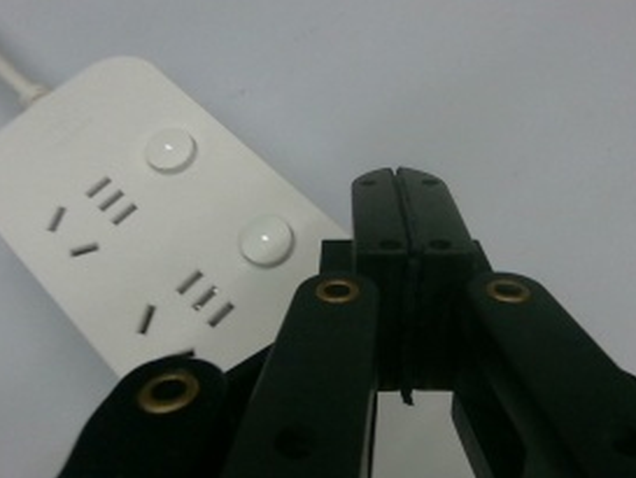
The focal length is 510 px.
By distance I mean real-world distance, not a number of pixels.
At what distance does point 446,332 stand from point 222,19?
17.9 cm

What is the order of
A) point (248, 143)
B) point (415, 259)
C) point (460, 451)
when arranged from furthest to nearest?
point (248, 143), point (460, 451), point (415, 259)

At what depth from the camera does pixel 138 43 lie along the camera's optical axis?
0.21 meters

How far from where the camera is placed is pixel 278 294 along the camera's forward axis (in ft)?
0.45

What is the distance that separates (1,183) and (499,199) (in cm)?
15.8

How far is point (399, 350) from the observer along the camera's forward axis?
0.09 m

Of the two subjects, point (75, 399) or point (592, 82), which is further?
point (592, 82)

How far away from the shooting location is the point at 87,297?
141mm

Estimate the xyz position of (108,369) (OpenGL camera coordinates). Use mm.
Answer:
(-65, -41, -163)

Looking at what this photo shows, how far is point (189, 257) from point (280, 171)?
0.184 ft

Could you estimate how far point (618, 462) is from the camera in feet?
0.15

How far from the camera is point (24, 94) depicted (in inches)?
7.10

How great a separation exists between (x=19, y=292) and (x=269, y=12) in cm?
14.3

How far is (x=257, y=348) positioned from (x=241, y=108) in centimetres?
10.3

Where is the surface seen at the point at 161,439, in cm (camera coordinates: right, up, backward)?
(-1.7, -2.2, -5.7)

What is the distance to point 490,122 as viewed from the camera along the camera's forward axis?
18.4 cm

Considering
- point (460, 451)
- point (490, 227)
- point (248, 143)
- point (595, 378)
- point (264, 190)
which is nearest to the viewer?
point (595, 378)

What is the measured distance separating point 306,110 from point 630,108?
0.402 feet

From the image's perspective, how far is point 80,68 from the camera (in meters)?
0.21

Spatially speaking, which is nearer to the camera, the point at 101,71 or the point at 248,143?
the point at 101,71

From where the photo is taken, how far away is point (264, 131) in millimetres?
191

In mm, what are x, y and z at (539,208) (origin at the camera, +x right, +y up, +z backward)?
(77, 10, -169)

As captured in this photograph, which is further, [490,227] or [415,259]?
[490,227]
